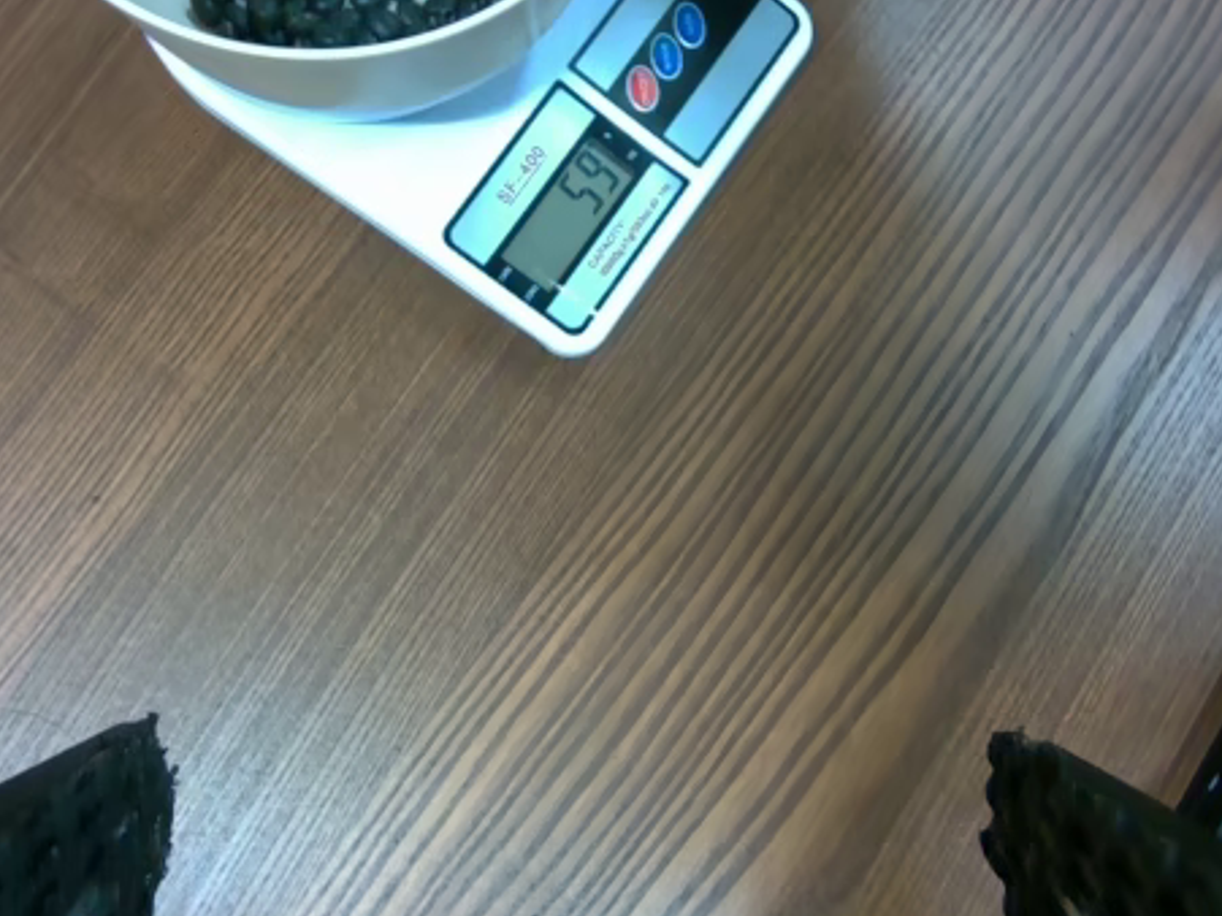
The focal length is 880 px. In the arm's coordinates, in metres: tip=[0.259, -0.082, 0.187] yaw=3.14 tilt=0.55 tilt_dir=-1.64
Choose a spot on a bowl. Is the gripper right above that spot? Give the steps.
Bowl: pixel (369, 82)
Spot straight below the gripper: (571, 624)
Gap right in the image ≈ -0.053 m
Gap up in the image ≈ 0.140 m
Image right, in the arm's axes = (cos(yaw), sin(yaw)) = (cos(3.14), sin(3.14)) = (-1.000, 0.002)
Image up, in the arm's axes = (-sin(yaw), cos(yaw)) = (-0.002, -1.000)
Move = gap right × image right + gap up × image up = -0.053 × (-1.000, 0.002) + 0.140 × (-0.002, -1.000) = (0.053, -0.140) m
Goal = tip + move = (0.259, -0.082) + (0.053, -0.140) = (0.312, -0.222) m
Length of the move = √(0.053² + (-0.140)²) = 0.150 m
Lined up (within 0.02 m)? 0.150 ≥ 0.02, so no
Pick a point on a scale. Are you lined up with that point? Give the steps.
Scale: pixel (537, 182)
Spot straight below the gripper: (571, 624)
Gap right in the image ≈ -0.013 m
Gap up in the image ≈ 0.143 m
Image right, in the arm's axes = (cos(yaw), sin(yaw)) = (cos(3.14), sin(3.14)) = (-1.000, 0.002)
Image up, in the arm's axes = (-sin(yaw), cos(yaw)) = (-0.002, -1.000)
Move = gap right × image right + gap up × image up = -0.013 × (-1.000, 0.002) + 0.143 × (-0.002, -1.000) = (0.013, -0.143) m
Goal = tip + move = (0.259, -0.082) + (0.013, -0.143) = (0.272, -0.225) m
Length of the move = √(0.013² + (-0.143)²) = 0.144 m
Lined up (within 0.02 m)? 0.144 ≥ 0.02, so no
